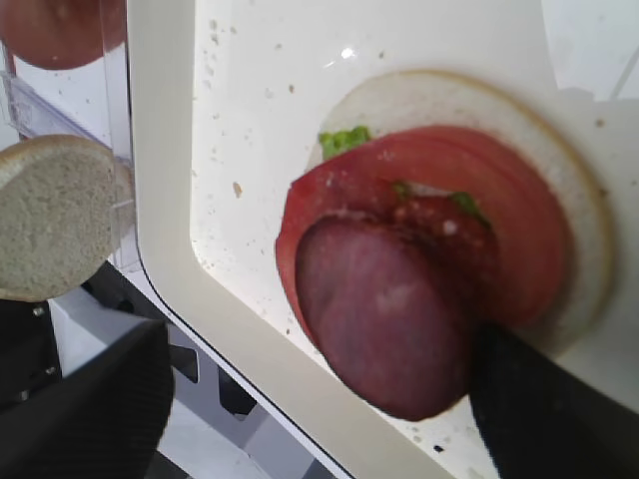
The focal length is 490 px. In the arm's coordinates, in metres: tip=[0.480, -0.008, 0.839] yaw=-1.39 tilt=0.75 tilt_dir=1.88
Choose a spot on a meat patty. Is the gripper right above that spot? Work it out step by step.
Meat patty: pixel (384, 319)
Where the gripper would land: (347, 339)
Gap right in the picture ≈ 0.010 m
Gap up in the picture ≈ 0.010 m
Picture right, in the arm's axes = (cos(yaw), sin(yaw)) = (cos(-1.39), sin(-1.39)) = (0.180, -0.984)
Picture up, in the arm's axes = (-sin(yaw), cos(yaw)) = (0.984, 0.180)
Move = gap right * picture right + gap up * picture up = 0.010 * (0.180, -0.984) + 0.010 * (0.984, 0.180) = (0.012, -0.008) m
New position = tip + move = (0.480, -0.008) + (0.012, -0.008) = (0.492, -0.016) m
Distance to move = sqrt(0.012^2 + (-0.008)^2) = 0.014 m
Lined up (within 0.02 m)? 0.014 < 0.02, so yes
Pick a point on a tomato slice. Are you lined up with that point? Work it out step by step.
Tomato slice: pixel (529, 205)
Where the gripper would land: (347, 339)
Gap right in the picture ≈ 0.028 m
Gap up in the picture ≈ 0.039 m
Picture right, in the arm's axes = (cos(yaw), sin(yaw)) = (cos(-1.39), sin(-1.39)) = (0.180, -0.984)
Picture up, in the arm's axes = (-sin(yaw), cos(yaw)) = (0.984, 0.180)
Move = gap right * picture right + gap up * picture up = 0.028 * (0.180, -0.984) + 0.039 * (0.984, 0.180) = (0.043, -0.021) m
New position = tip + move = (0.480, -0.008) + (0.043, -0.021) = (0.523, -0.029) m
Distance to move = sqrt(0.043^2 + (-0.021)^2) = 0.048 m
Lined up (within 0.02 m)? 0.048 >= 0.02, so no
